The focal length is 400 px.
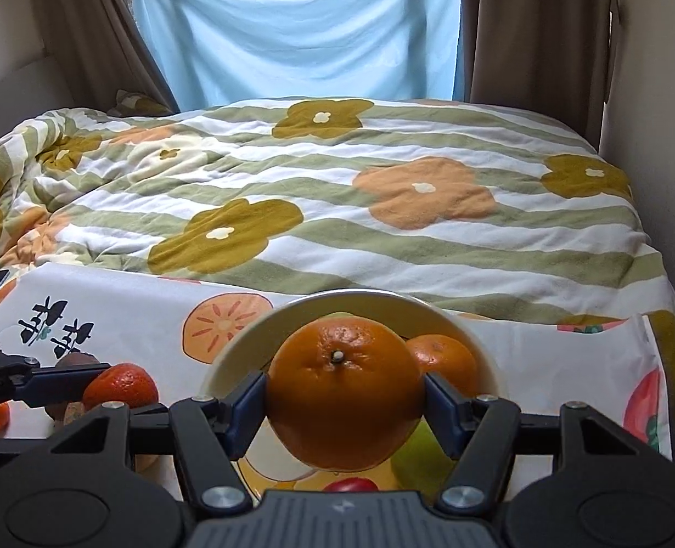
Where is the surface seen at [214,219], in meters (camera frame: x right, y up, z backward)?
(-0.247, 0.110, -0.794)

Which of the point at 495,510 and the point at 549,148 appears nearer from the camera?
the point at 495,510

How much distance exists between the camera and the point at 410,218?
73.6 centimetres

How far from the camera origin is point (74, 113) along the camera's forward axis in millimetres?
1260

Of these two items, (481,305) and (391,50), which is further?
(391,50)

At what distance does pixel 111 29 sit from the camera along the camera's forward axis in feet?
4.16

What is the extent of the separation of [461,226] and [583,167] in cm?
40.6

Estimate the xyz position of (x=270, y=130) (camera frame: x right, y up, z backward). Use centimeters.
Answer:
(-19.0, 41.1, -111.1)

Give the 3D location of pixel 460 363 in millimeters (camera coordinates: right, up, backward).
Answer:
(75, -55, -237)

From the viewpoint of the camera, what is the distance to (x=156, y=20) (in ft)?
4.37

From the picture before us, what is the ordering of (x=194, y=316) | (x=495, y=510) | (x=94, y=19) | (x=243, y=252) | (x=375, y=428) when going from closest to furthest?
(x=495, y=510), (x=375, y=428), (x=194, y=316), (x=243, y=252), (x=94, y=19)

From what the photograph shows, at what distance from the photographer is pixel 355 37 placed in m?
1.31

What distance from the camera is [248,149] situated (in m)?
1.04

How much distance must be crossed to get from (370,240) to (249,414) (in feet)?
1.96

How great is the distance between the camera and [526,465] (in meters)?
0.22

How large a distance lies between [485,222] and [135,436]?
2.366ft

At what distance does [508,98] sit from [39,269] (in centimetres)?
135.6

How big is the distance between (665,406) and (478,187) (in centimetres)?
65.7

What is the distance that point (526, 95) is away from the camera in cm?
116.9

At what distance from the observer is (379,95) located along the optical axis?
4.721ft

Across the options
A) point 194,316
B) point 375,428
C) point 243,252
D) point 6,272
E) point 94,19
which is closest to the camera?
point 375,428

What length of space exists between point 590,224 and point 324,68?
113.8 centimetres

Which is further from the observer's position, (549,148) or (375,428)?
(549,148)
